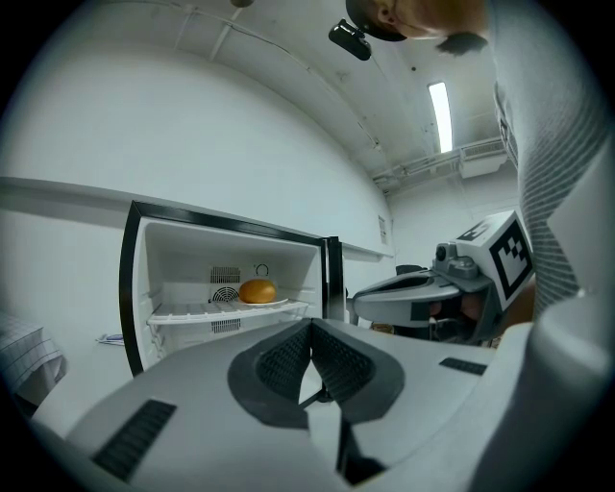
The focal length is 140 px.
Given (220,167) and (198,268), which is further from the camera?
(220,167)

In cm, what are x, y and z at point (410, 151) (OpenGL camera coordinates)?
(166.3, 153.1, -182.7)

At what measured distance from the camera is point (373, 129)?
5.131ft

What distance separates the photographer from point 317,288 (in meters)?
0.371

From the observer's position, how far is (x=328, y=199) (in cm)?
136.9

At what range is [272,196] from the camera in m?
0.942

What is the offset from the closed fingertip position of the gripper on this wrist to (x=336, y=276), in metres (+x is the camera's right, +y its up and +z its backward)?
(0.065, -0.028, -0.259)

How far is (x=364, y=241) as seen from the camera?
175.8 cm

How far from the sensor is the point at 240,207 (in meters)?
0.782

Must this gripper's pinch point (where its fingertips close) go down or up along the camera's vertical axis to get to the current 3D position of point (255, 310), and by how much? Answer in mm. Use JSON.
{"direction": "down", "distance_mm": 94}

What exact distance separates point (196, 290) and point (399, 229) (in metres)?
3.340

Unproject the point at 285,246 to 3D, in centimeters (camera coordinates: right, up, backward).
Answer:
(-5.5, -0.3, -34.6)

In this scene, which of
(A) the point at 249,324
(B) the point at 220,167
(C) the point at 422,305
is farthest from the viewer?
(B) the point at 220,167

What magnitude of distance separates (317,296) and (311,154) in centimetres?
142.2

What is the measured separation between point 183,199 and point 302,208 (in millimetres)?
795

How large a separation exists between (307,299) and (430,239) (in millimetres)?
2964

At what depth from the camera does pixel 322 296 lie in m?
0.372

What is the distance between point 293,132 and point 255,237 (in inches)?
56.20

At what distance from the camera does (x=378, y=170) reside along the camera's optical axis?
7.545 feet

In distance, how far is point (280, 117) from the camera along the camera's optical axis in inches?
43.39

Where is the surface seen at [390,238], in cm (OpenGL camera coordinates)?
(162.3, 12.5, -264.8)

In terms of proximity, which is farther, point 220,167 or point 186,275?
point 220,167

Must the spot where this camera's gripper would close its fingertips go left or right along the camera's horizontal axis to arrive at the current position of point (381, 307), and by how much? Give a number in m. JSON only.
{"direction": "right", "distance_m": 0.061}

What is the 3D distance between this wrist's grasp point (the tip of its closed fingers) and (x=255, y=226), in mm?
218

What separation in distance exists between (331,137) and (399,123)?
970mm

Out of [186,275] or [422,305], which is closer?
[422,305]

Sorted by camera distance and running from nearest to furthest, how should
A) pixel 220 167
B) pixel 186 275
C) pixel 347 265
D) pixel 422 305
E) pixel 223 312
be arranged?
pixel 422 305
pixel 223 312
pixel 186 275
pixel 220 167
pixel 347 265
